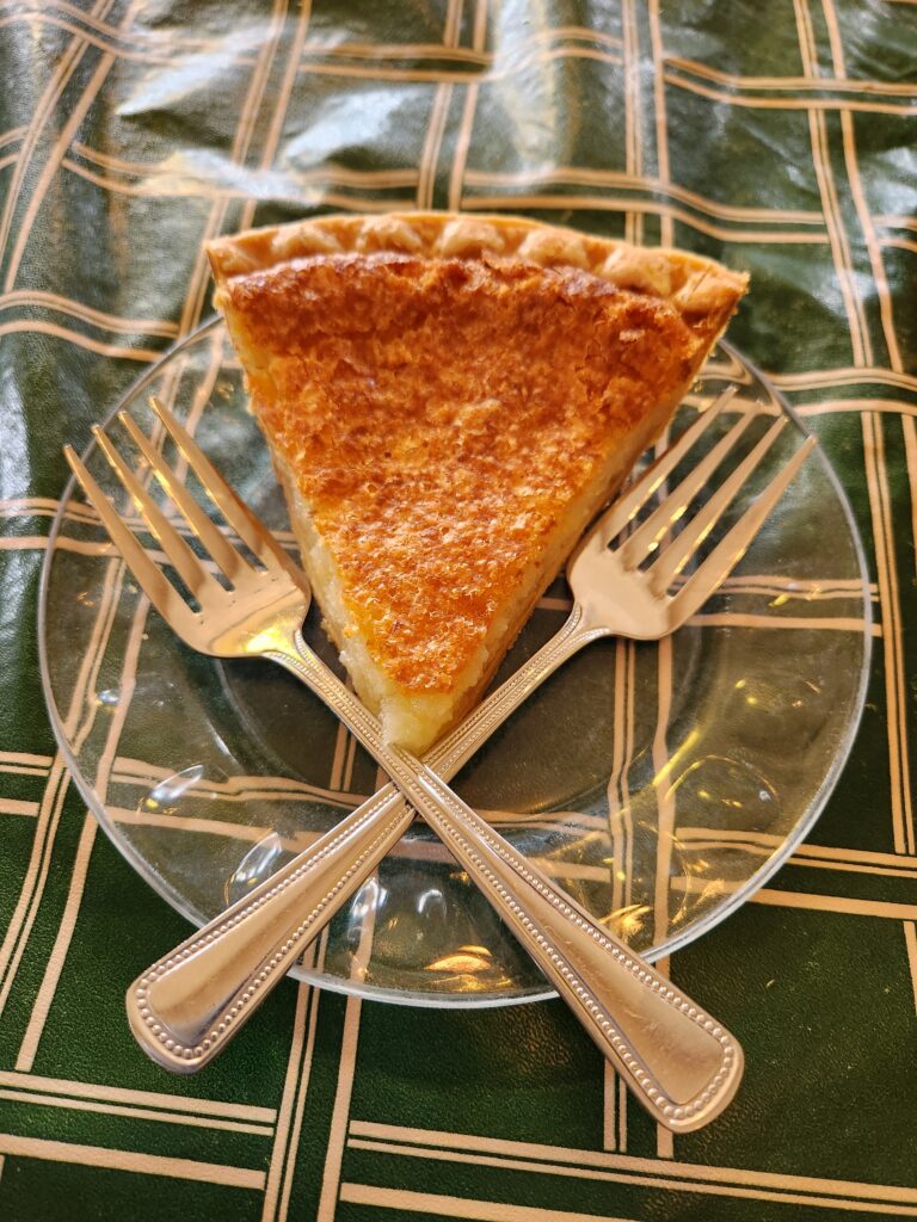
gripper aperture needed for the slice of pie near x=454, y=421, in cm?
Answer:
It measures about 9.7 cm.
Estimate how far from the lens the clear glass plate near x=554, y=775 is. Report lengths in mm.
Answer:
Somewhere near 310 mm.
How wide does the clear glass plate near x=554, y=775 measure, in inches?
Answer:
It's about 6.6 in across.
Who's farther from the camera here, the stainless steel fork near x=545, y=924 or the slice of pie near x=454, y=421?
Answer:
Probably the slice of pie.
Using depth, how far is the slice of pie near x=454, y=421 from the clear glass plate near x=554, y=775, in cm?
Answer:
Roughly 8.7 cm.
